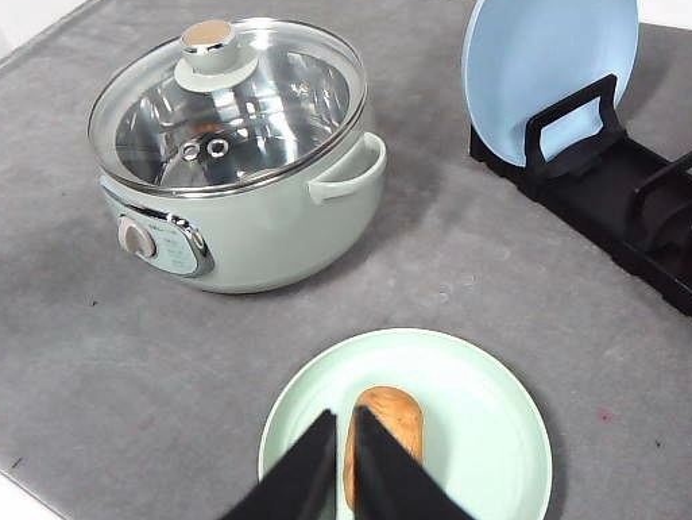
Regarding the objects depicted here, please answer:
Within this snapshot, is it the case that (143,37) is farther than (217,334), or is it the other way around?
(143,37)

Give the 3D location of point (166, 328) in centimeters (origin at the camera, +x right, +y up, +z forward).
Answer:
(-16.1, -6.2, 54.5)

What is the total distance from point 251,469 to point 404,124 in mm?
416

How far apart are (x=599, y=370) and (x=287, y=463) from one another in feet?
1.387

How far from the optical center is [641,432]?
430 millimetres

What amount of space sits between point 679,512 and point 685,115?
42.1cm

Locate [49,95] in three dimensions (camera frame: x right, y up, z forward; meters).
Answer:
(-0.399, 0.221, 0.833)

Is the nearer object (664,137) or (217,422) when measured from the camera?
(217,422)

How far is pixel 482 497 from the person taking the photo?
0.409 m

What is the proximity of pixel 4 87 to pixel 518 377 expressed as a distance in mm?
796

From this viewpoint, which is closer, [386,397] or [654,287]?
[386,397]

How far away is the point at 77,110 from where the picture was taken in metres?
0.800

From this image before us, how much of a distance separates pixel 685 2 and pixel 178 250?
654 mm

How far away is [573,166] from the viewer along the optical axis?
586mm

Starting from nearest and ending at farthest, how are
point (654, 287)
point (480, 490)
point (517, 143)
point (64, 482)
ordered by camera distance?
point (480, 490) < point (64, 482) < point (654, 287) < point (517, 143)

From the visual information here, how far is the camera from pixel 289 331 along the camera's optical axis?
1.726 ft

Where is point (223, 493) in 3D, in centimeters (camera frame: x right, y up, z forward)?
(-8.9, -17.0, 43.9)

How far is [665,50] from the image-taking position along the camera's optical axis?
0.717m

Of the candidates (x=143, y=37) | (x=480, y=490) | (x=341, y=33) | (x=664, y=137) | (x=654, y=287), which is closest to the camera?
(x=480, y=490)

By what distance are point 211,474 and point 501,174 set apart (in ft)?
1.287

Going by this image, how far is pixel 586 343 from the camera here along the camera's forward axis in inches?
18.98

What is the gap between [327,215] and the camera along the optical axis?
493 mm

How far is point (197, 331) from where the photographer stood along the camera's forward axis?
538 millimetres
